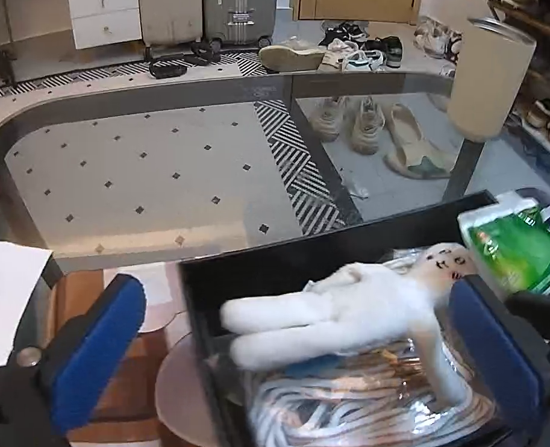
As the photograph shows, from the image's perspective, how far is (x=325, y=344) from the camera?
114 mm

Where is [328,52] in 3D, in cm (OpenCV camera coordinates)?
(22.1, -71.3, 141.9)

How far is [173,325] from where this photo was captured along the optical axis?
21.2cm

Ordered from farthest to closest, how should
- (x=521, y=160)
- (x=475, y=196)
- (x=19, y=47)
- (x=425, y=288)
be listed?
1. (x=19, y=47)
2. (x=521, y=160)
3. (x=475, y=196)
4. (x=425, y=288)

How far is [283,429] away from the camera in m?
0.121

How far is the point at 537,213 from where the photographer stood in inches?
5.36

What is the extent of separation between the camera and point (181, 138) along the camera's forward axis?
35.5 cm

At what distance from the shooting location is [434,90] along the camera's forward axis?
0.460 metres

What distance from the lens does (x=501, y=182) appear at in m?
0.319

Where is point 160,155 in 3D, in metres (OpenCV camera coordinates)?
(-0.109, -0.062, 0.334)

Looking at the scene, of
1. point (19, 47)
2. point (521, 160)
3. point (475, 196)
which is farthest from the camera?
point (19, 47)

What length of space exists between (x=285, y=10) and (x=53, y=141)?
6.793 ft

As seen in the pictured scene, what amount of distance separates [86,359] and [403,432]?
11.1cm

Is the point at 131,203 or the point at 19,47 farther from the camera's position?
the point at 19,47

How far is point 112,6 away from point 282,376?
5.774 ft

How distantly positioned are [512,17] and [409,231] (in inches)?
72.48

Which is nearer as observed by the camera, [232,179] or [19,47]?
[232,179]

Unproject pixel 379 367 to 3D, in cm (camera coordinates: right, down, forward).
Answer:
(4.0, 5.7, 13.3)

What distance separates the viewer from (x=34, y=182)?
0.984ft

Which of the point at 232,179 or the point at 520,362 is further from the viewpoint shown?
the point at 232,179

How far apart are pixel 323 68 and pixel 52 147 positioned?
1276 millimetres

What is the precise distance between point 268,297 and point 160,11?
1.711 meters

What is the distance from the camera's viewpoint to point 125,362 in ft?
0.628
